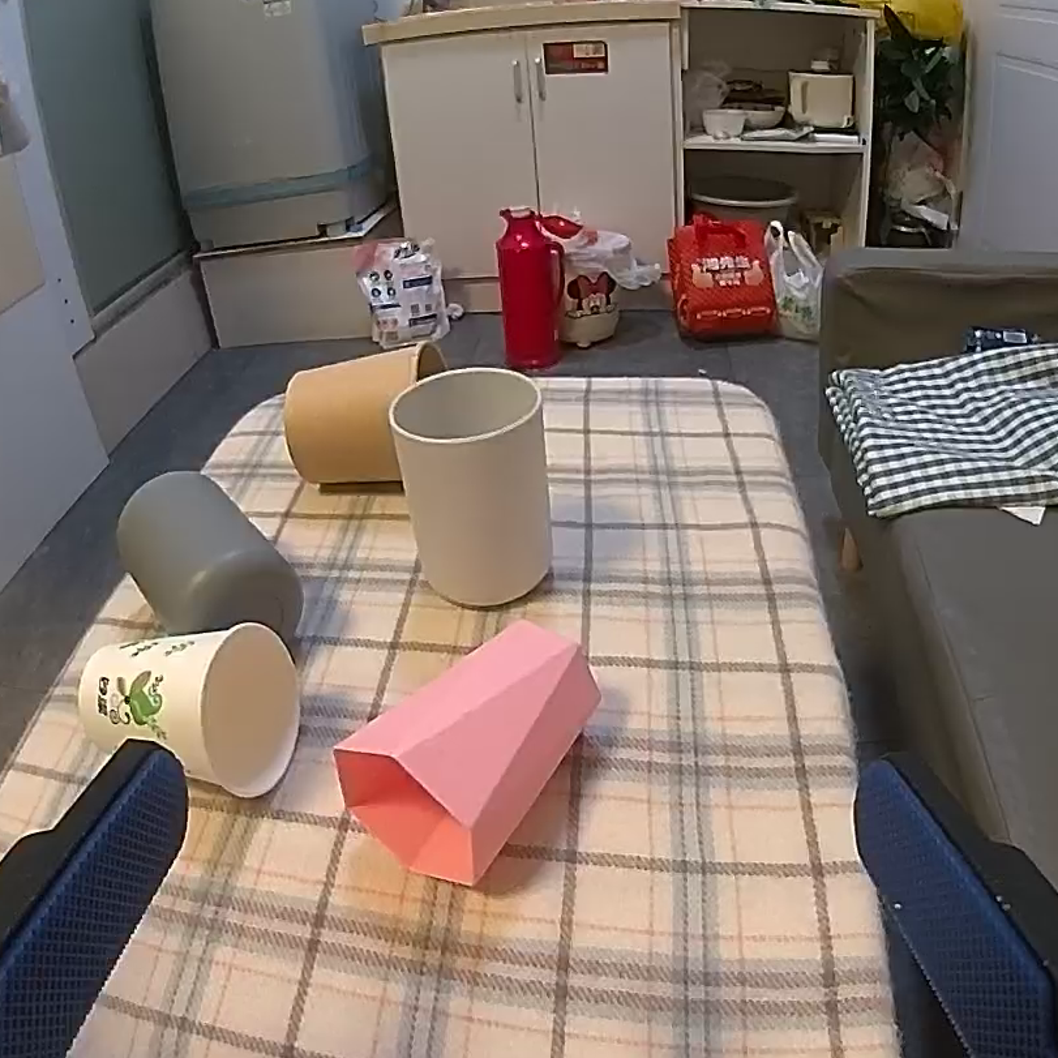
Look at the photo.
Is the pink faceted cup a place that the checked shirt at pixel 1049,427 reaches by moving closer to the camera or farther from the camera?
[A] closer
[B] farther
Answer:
A
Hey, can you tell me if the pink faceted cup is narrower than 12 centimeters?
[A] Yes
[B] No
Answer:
A
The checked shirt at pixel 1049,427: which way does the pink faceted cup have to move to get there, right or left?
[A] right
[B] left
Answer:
A
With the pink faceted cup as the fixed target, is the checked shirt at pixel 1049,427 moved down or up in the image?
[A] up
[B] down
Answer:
B
